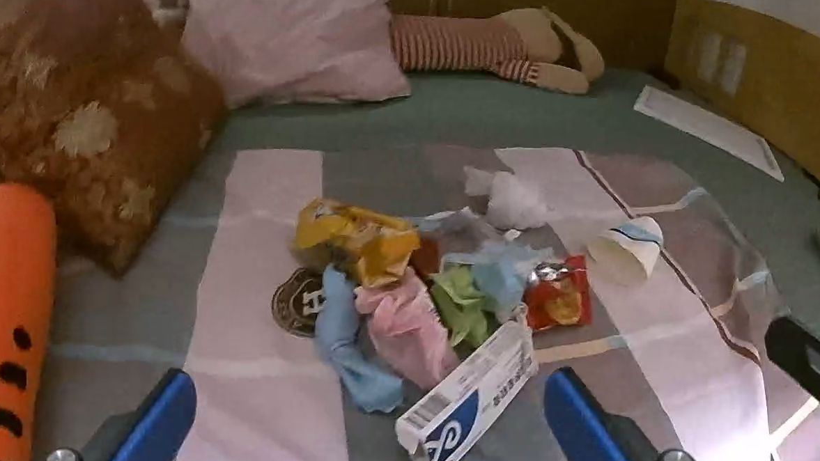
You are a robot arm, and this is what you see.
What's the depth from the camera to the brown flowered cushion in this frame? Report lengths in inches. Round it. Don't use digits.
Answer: fourteen inches
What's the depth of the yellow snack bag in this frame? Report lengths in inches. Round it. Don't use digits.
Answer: fourteen inches
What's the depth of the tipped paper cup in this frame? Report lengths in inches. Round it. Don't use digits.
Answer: sixteen inches
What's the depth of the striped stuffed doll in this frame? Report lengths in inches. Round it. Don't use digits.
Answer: thirty-nine inches
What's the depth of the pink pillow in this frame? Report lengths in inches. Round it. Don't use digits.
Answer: thirty-one inches
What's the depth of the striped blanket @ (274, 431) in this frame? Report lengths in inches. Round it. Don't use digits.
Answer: eleven inches
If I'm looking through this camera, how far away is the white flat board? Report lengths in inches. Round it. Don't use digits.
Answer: thirty-six inches
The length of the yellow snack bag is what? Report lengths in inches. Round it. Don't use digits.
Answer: four inches
